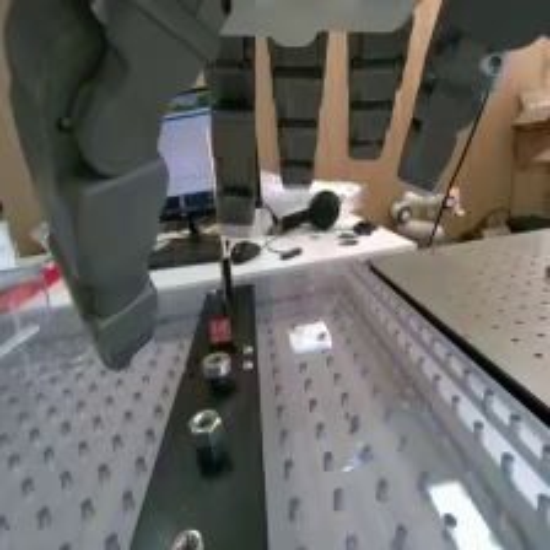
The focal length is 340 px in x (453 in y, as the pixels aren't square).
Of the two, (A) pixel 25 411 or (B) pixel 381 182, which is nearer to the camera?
(A) pixel 25 411

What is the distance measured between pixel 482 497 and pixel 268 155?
9.007 ft

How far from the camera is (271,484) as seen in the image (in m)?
0.20

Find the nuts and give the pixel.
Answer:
(207, 428)

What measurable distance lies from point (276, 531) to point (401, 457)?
83 millimetres

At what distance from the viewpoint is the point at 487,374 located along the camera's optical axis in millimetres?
276

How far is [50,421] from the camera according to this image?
280 millimetres

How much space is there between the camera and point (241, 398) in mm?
260

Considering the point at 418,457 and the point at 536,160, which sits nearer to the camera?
the point at 418,457

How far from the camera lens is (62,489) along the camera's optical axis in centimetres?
21.5

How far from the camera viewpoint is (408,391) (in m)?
0.26

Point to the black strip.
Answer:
[234,497]

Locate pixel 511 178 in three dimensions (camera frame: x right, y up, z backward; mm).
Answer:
(2113, 655, -3019)

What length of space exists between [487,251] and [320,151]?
7.290 feet

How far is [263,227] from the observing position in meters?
1.31

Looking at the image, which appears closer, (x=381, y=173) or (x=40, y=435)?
(x=40, y=435)

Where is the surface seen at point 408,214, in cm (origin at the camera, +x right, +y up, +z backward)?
(102.1, 35.0, -263.2)

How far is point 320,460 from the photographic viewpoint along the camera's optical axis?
8.23 inches

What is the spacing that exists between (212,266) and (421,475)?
0.79 meters
